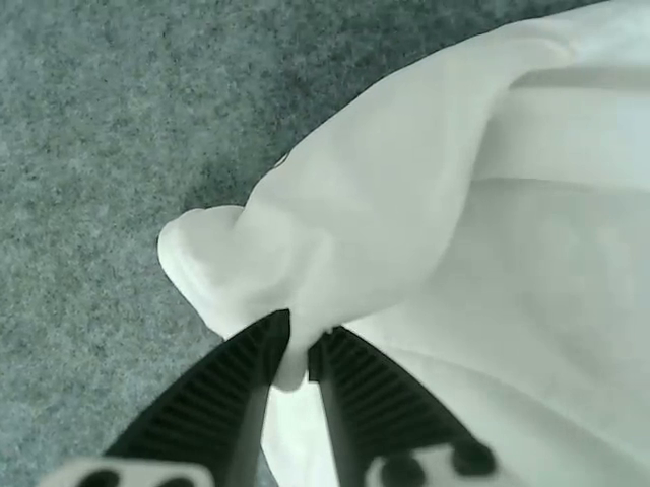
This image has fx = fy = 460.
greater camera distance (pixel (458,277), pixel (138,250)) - pixel (138,250)
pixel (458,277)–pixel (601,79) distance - 74 mm
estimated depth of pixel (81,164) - 181 mm
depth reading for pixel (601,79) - 139 mm
